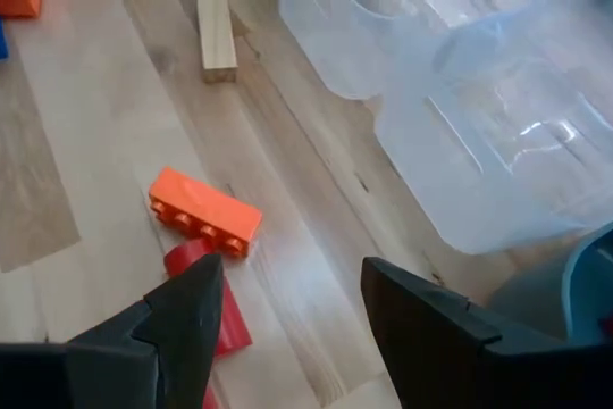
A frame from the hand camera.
1. If the orange block at x=195, y=209 were pushed sideways toward the image's middle, would it go left or right?
Right.
2. Which way should the wrist camera pan, left or right, to push the orange block at x=195, y=209 out of the image soonest?
Right.
